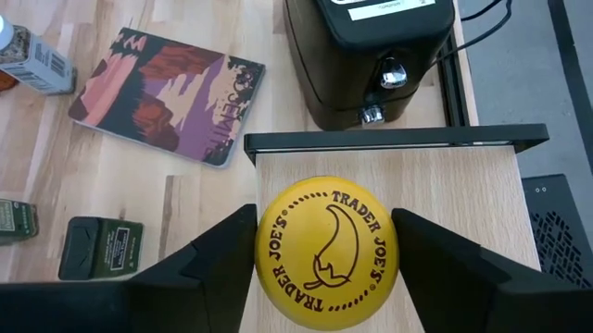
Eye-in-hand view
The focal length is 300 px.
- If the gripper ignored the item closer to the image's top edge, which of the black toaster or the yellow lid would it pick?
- The yellow lid
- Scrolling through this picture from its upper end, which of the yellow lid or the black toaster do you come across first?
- The black toaster
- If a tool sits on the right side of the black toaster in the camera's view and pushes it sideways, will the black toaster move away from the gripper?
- No
